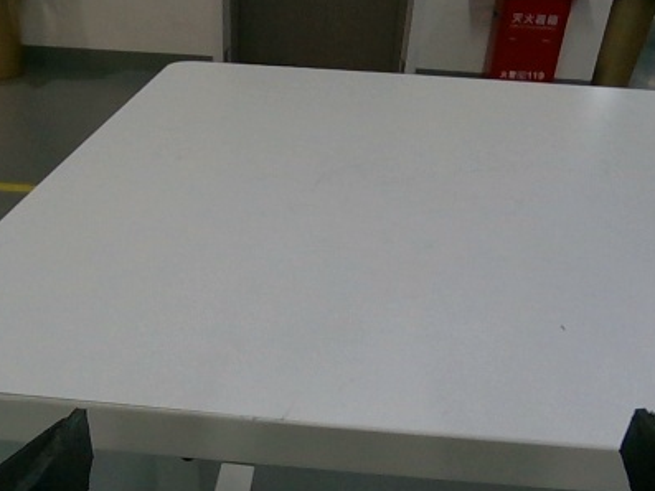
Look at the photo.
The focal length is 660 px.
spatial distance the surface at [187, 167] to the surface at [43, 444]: 43 cm
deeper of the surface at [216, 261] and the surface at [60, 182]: the surface at [60, 182]
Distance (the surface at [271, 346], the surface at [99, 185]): 23 cm
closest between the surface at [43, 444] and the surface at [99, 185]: the surface at [43, 444]
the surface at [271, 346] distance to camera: 30 cm
